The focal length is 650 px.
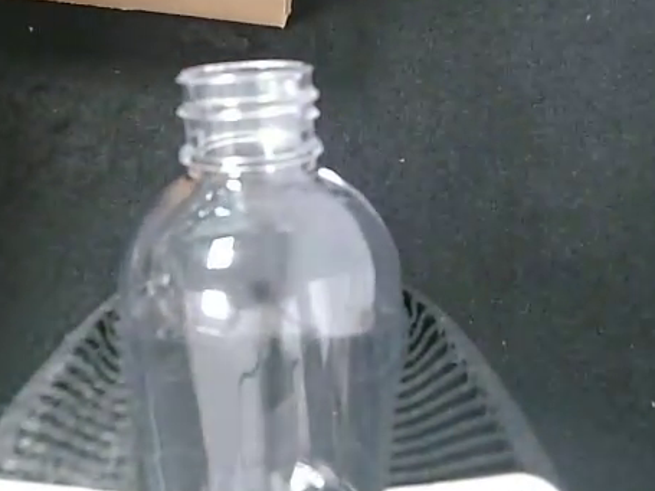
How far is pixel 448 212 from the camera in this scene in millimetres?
198

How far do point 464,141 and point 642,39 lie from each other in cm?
6.8

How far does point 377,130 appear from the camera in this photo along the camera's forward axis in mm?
201

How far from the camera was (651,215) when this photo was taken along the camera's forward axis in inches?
7.91

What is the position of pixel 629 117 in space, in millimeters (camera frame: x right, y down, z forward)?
(93, -40, 206)

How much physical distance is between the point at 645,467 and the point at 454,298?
0.068m

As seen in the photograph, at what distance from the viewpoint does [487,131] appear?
0.665ft

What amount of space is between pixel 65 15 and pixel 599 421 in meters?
0.201

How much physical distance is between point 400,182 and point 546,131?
1.89 inches

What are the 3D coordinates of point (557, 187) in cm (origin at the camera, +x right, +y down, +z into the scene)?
(6.9, -1.8, 20.1)

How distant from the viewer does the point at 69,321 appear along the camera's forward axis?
18.5 centimetres

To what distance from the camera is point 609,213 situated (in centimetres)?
20.0

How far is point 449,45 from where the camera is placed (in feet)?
0.679

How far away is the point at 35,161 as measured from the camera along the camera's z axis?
0.633 ft

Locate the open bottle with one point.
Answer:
[261, 300]
